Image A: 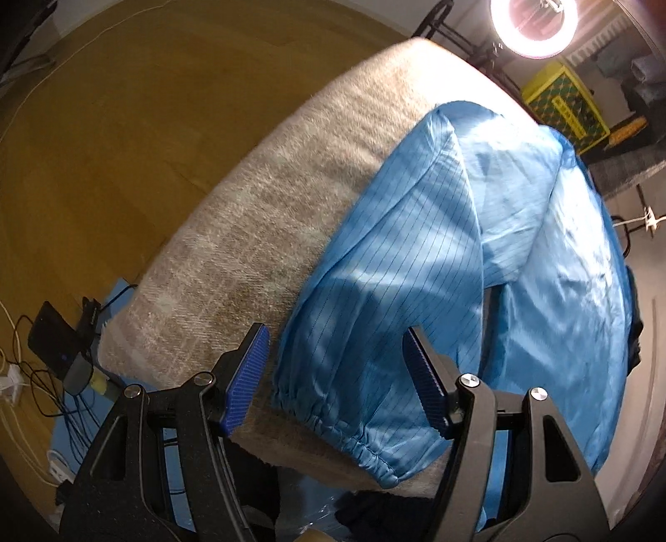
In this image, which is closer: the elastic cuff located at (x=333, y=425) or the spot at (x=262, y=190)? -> the elastic cuff located at (x=333, y=425)
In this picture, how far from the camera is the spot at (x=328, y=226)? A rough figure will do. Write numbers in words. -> fourteen centimetres
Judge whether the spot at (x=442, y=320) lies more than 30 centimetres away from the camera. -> no
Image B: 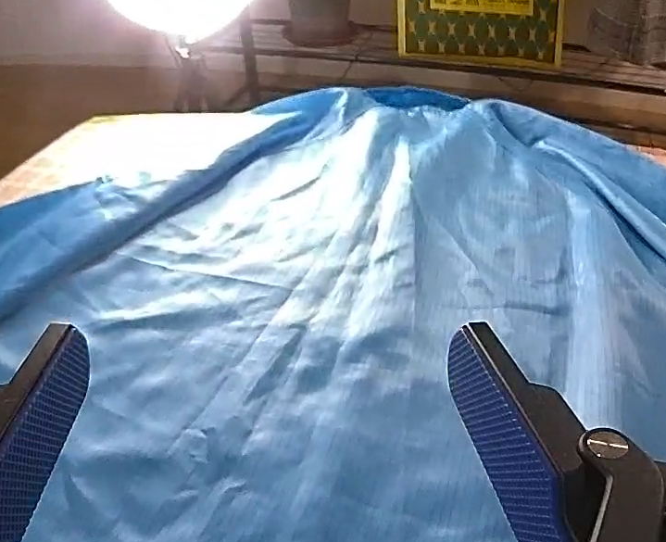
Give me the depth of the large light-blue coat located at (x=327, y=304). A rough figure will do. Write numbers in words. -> forty-two centimetres
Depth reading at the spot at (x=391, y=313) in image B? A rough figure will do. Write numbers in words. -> forty-one centimetres
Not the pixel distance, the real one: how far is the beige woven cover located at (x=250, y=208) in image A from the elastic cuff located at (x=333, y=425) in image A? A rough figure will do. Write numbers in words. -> twelve centimetres
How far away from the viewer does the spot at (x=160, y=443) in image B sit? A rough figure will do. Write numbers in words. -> thirty-three centimetres
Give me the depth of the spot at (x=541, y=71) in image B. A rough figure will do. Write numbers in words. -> one hundred two centimetres
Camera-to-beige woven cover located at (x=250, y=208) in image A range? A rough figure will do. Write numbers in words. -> thirteen centimetres
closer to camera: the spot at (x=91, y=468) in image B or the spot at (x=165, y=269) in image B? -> the spot at (x=91, y=468) in image B
